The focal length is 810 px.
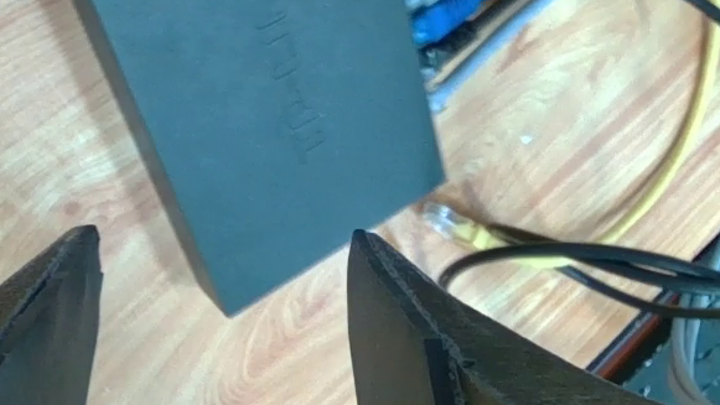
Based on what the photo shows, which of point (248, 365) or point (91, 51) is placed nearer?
point (91, 51)

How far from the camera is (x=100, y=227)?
0.263m

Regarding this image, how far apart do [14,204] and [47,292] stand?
154 millimetres

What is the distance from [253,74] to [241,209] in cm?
4.6

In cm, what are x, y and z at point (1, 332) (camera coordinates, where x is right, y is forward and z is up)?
(-4.2, 8.9, -1.5)

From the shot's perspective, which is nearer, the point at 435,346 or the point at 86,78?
the point at 435,346

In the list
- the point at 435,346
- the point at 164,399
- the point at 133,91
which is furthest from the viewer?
the point at 164,399

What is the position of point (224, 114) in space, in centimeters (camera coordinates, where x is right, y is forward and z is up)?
(-4.2, 24.6, 2.7)

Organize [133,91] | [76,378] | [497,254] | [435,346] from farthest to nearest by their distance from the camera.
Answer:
[497,254] > [133,91] > [76,378] > [435,346]

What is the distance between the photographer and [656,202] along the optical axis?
448mm

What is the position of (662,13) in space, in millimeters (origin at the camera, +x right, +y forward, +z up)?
(137, 393, 88)

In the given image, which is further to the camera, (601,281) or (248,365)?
(601,281)

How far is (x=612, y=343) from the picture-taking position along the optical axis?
0.477 meters

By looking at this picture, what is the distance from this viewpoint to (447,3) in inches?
11.50

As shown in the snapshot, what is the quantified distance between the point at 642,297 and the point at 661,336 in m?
0.045

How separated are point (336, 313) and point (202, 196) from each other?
4.32 inches

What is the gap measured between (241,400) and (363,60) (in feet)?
0.493

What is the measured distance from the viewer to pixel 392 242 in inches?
13.65

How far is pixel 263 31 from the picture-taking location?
0.244 meters

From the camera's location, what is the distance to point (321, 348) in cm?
34.6

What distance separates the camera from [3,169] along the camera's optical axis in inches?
9.26

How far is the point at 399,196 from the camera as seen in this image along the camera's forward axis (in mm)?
303

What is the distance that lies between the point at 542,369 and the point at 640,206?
0.367 m
